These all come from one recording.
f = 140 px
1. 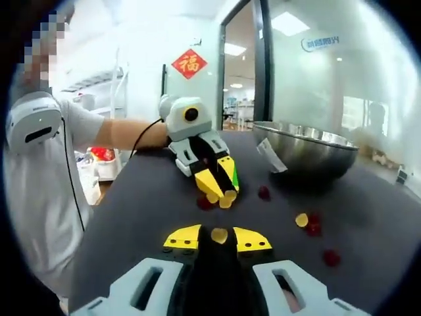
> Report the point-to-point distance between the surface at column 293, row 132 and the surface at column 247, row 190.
approx. 7.0 in
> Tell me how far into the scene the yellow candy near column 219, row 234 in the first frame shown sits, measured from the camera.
approx. 4.5 in
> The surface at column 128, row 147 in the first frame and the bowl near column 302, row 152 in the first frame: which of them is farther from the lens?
the surface at column 128, row 147 in the first frame
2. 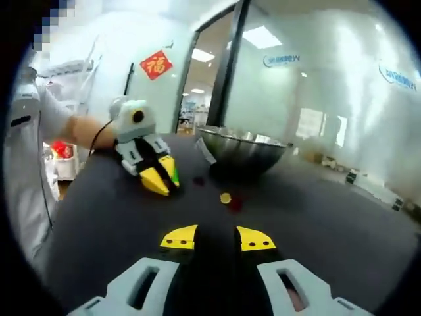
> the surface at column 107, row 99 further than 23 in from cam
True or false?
true
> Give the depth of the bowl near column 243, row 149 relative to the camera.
approx. 8.4 in
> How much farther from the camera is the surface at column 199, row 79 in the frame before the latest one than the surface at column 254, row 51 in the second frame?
34.4 in
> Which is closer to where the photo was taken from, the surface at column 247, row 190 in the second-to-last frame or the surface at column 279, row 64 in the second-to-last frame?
the surface at column 247, row 190 in the second-to-last frame
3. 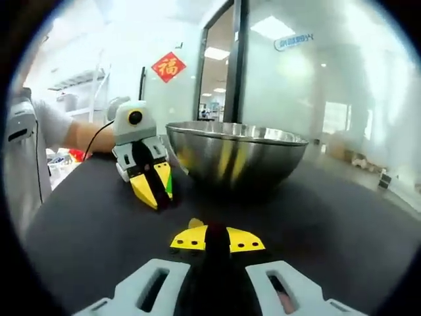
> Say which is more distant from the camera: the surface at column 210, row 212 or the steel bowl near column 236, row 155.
the surface at column 210, row 212
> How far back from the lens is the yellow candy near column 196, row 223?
approx. 4.9 in
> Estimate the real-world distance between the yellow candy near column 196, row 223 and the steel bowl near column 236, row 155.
approx. 3.0 in
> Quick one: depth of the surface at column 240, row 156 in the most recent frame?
approx. 4.5 in
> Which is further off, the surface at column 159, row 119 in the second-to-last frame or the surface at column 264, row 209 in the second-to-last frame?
the surface at column 159, row 119 in the second-to-last frame
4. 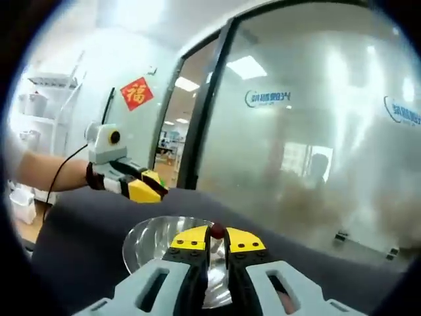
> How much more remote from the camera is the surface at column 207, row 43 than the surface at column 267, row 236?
approx. 31.2 in
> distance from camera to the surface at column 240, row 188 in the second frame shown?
approx. 9.6 in
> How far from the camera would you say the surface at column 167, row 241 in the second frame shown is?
approx. 3.1 in
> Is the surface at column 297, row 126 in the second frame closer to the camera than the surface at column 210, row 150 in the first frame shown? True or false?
false
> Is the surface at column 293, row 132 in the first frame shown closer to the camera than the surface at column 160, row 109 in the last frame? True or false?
true
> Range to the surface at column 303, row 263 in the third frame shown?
approx. 3.1 in
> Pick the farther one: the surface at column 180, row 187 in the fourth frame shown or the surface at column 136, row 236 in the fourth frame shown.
the surface at column 180, row 187 in the fourth frame shown
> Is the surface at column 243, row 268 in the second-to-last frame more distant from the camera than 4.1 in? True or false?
false
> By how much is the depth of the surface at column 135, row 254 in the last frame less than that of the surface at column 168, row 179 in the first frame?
3.2 in
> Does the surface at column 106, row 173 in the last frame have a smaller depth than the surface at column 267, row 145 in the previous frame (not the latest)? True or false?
false
